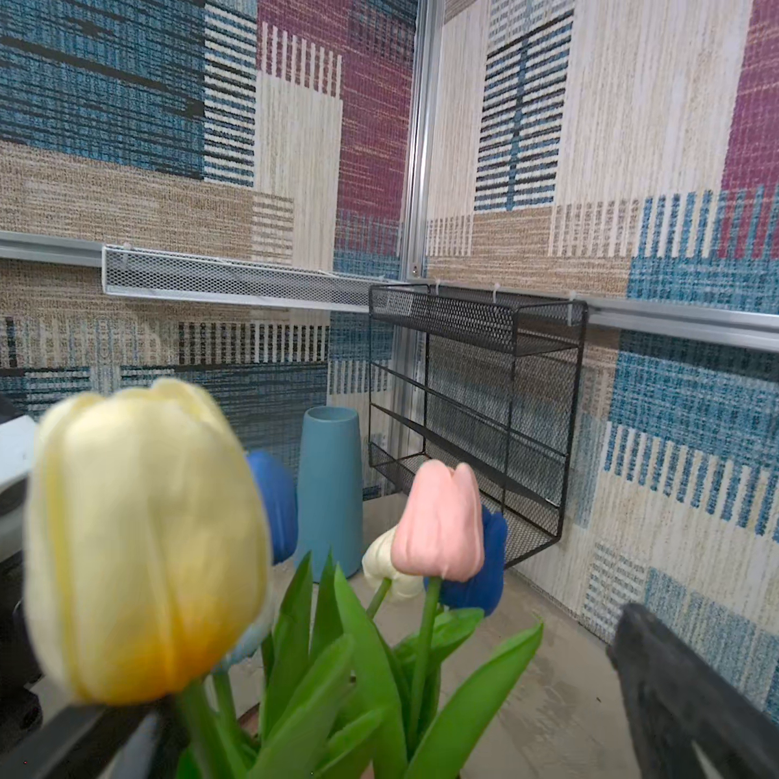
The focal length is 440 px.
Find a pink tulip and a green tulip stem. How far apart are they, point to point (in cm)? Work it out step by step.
Pink tulip: at (437, 544), depth ~ 15.7 cm
Green tulip stem: at (433, 582), depth ~ 16.5 cm
Offset across the image ~ 1.6 cm
Depth offset = 16.5 - 15.7 = 0.8 cm
Straight-line distance = sqrt(offset across the image**2 + depth offset**2) = sqrt(1.6**2 + 0.8**2) = 1.8 cm
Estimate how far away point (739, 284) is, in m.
0.436
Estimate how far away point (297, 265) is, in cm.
74.3
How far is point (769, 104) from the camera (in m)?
0.400
